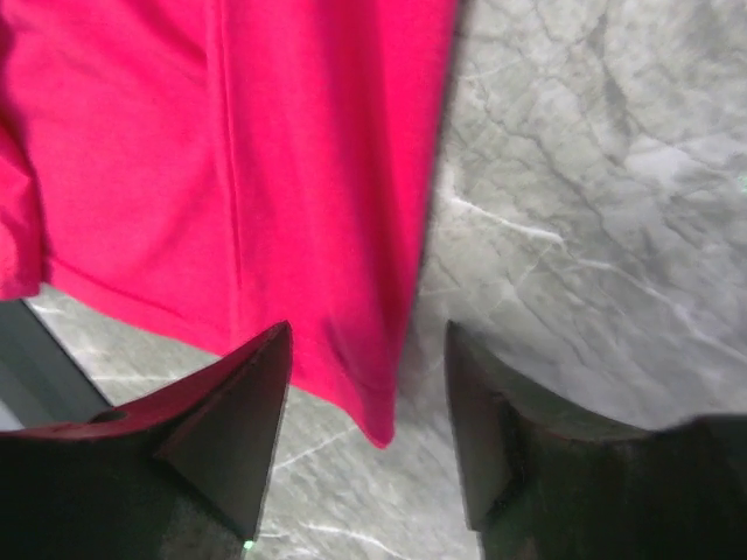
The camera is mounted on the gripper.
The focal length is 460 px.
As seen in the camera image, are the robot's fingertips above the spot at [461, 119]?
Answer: No
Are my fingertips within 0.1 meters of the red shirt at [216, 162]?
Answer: Yes
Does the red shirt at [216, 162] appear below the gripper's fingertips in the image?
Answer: No
